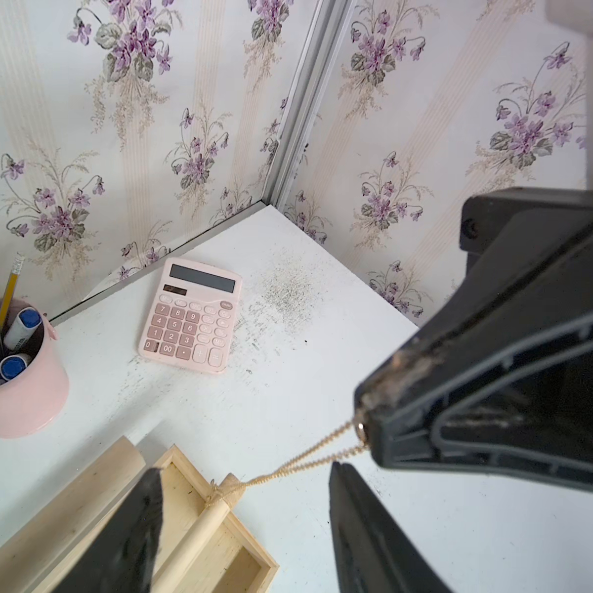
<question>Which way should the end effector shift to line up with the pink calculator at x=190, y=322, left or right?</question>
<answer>Left.</answer>
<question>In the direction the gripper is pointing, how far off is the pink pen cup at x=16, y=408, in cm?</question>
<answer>16.8 cm.</answer>
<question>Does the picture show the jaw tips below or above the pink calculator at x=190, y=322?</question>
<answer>Below.</answer>
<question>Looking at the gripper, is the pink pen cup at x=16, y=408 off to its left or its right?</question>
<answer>Left.</answer>
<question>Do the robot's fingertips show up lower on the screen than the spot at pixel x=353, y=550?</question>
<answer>No.</answer>
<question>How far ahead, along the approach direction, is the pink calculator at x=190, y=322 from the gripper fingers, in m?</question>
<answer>0.336 m.</answer>
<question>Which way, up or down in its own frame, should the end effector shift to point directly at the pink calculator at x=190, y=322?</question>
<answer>Down.</answer>
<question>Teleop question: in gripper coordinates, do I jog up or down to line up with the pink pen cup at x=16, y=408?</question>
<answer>Down.</answer>
